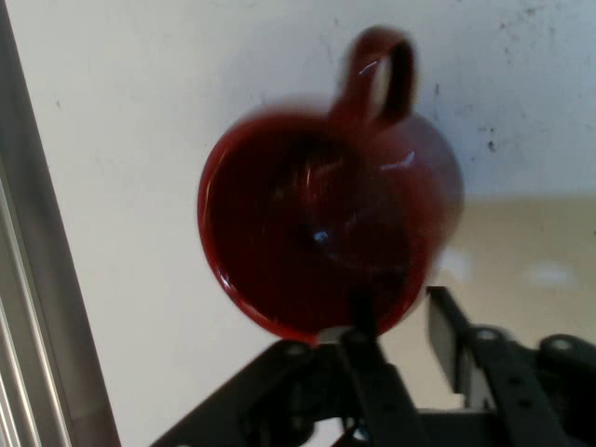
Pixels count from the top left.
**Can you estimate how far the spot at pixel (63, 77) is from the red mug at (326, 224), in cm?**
20.9 cm

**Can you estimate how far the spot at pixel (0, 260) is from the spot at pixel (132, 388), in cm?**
15.2 cm

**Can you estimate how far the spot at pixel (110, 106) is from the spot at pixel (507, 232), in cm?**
24.6 cm

